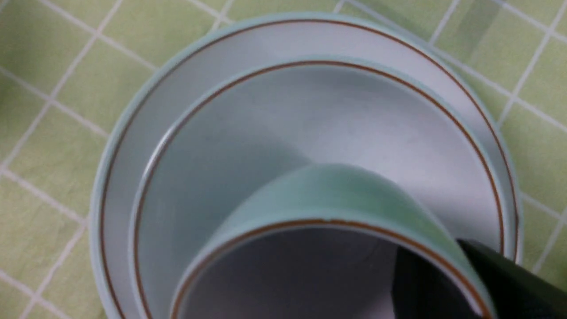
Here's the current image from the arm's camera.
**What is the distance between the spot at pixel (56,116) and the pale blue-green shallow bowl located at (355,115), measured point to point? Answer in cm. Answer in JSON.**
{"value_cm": 13.8}

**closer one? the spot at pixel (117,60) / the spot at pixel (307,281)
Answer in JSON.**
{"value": "spot at pixel (307,281)"}

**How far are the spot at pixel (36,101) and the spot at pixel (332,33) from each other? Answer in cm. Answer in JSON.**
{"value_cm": 14.1}

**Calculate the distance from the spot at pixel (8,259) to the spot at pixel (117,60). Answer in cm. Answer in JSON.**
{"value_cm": 10.4}

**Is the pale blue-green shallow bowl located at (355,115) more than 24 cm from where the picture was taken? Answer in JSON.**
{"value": false}

